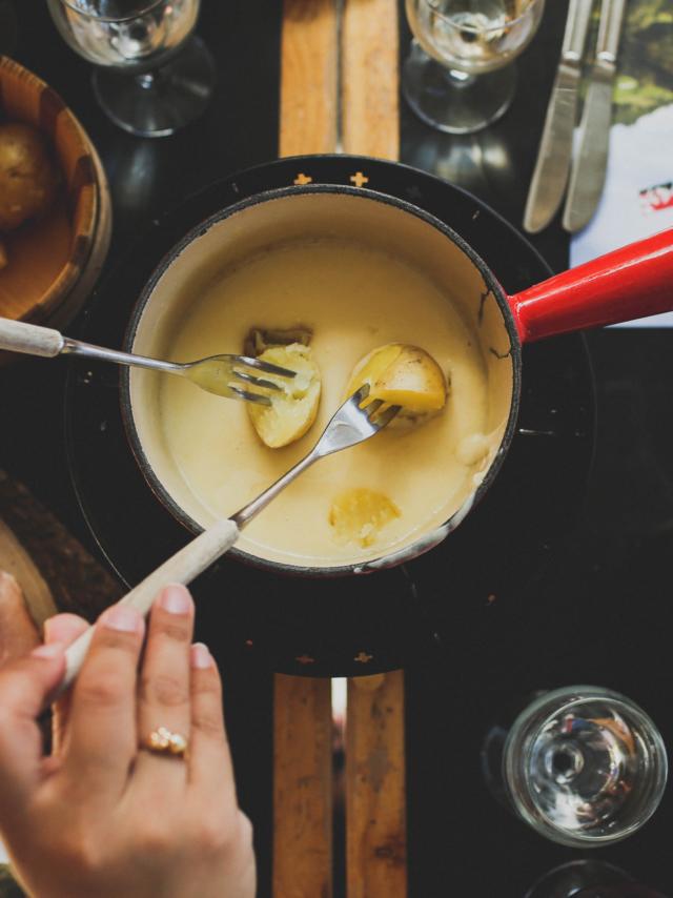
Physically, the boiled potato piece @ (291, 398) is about 5.0 centimetres in length.
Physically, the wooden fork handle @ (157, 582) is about 9.7 centimetres in length.
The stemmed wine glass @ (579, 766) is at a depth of 70.1 centimetres.
